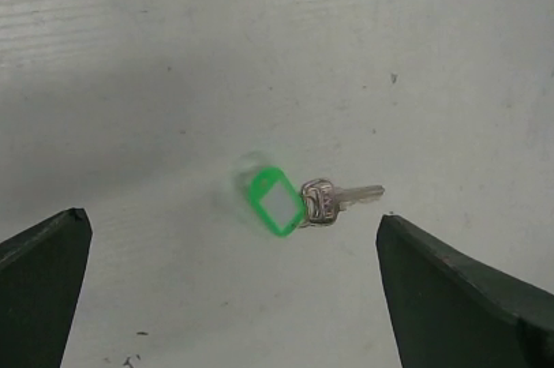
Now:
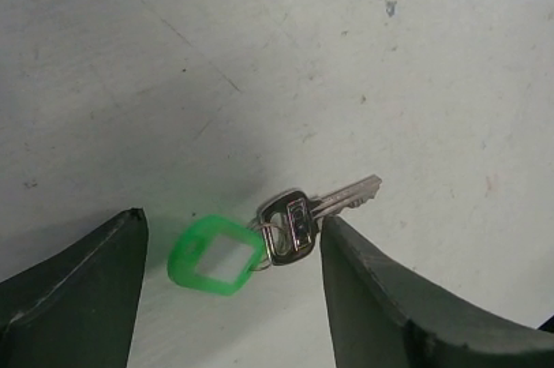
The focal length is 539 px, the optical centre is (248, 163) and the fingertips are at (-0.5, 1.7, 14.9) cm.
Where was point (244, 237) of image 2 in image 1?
[292, 194]
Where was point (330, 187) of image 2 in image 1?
[350, 184]
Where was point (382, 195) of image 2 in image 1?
[385, 201]
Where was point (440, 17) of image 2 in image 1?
[426, 90]
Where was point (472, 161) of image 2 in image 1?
[453, 197]
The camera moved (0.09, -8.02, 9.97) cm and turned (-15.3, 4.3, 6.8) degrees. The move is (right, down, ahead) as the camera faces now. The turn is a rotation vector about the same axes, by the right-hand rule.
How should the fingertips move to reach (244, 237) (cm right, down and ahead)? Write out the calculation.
In image 1: (292, 194)
Lens distortion: small
With the camera's turn undone = (292, 194) rotated by (15.3, -4.3, -6.8) degrees = (247, 46)
Disparity in y = 46 - 237 = -191 px
Pixels from centre = 46 - 163 = -117 px
Depth = (focal length * move down - pixels from centre * move ahead) / disparity = (539 * (-8.02) - (-117) * 9.97) / (-191) = (-4322.78 - (-1166.49)) / (-191) = -3156.29 / (-191) = 16.5 cm
Right of the camera = (x - centre x) * depth / focal length = (244 - 248) * 16.5 / 539 = -0.1 cm
Down from the camera = (y - centre y) * depth / focal length = (237 - 163) * 16.5 / 539 = 2.3 cm
Offset = (right, down, depth) - fingertips = (-0.1, 2.3, 16.5) - (-0.5, 1.7, 14.9) = (0.4, 0.6, 1.6) cm
Would closing now pinch that exact spot? maybe
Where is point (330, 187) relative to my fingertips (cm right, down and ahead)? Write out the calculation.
In image 1: (350, 184)
Lens distortion: small
With the camera's turn undone = (350, 184) rotated by (15.3, -4.3, -6.8) degrees = (304, 29)
Disparity in y = 29 - 187 = -158 px
Pixels from centre = 29 - 163 = -134 px
Depth = (focal length * move down - pixels from centre * move ahead) / disparity = (539 * (-8.02) - (-134) * 9.97) / (-158) = (-4322.78 - (-1335.98)) / (-158) = -2986.8 / (-158) = 18.9 cm
Right of the camera = (x - centre x) * depth / focal length = (330 - 248) * 18.9 / 539 = 2.9 cm
Down from the camera = (y - centre y) * depth / focal length = (187 - 163) * 18.9 / 539 = 0.8 cm
Offset = (right, down, depth) - fingertips = (2.9, 0.8, 18.9) - (-0.5, 1.7, 14.9) = (3.4, -0.9, 4.0) cm
Would closing now pinch that exact spot? no
